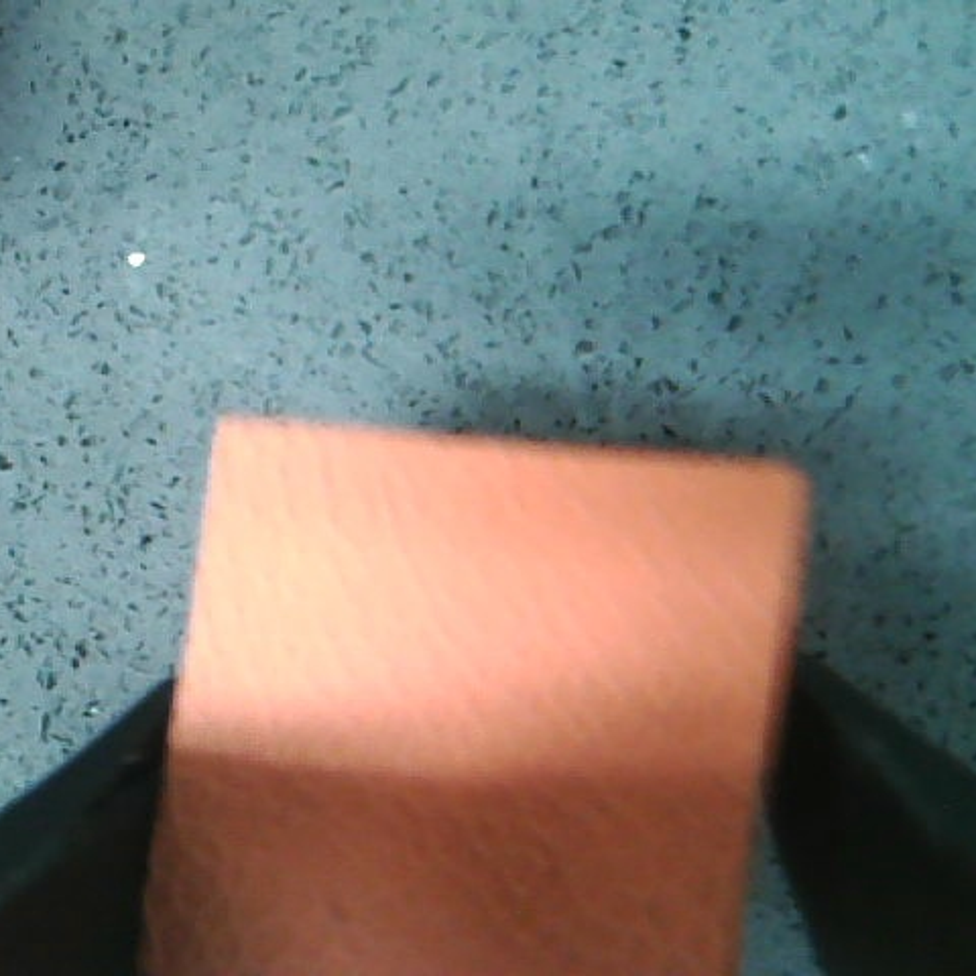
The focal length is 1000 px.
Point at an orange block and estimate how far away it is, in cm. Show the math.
Position in the image: (482, 682)
Edges: (177, 695), (769, 741)
Span in pixels = √((769 - 177)² + (741 - 695)²) = 594 px
True span ≈ 5.6 cm
Distance = focal length · true span / span in pixels = 1000 · 5.6 / 594 = 9.4 cm
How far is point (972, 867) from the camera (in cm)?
7.2
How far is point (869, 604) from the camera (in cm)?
14.9
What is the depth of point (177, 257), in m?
0.18
